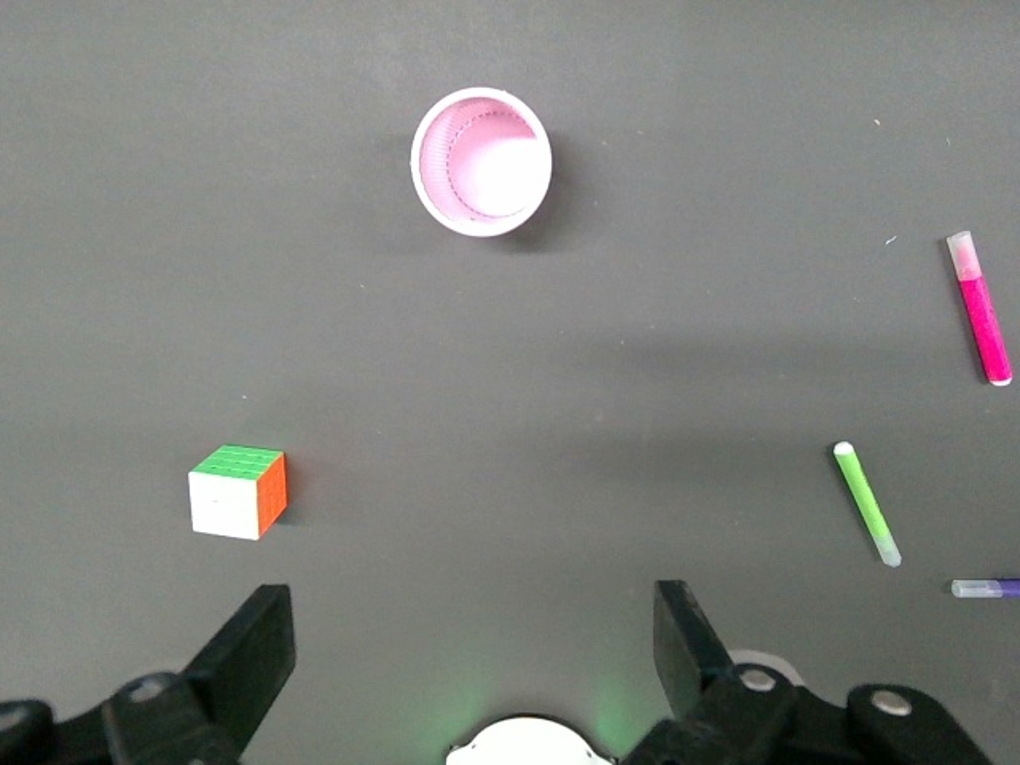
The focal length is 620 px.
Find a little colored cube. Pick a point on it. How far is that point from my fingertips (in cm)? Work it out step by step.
Where the fingertips would meet: at (476, 622), depth ~ 16.4 cm
Little colored cube: at (239, 485), depth ~ 53.9 cm
Ahead = object depth - fingertip depth = 53.9 - 16.4 = 37.5 cm
Right of the fingertips ~ -23.1 cm
Down from the fingertips ~ 2.2 cm
Distance = sqrt(ahead**2 + right**2 + down**2) = sqrt(37.5**2 + (-23.1)**2 + 2.2**2) = 44.1 cm
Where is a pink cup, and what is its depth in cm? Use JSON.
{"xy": [480, 150], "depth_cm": 47.1}
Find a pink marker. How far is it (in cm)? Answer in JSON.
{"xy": [961, 246], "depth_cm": 46.6}
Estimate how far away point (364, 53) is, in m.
0.463
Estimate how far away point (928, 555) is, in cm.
55.8
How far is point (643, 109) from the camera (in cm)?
45.8
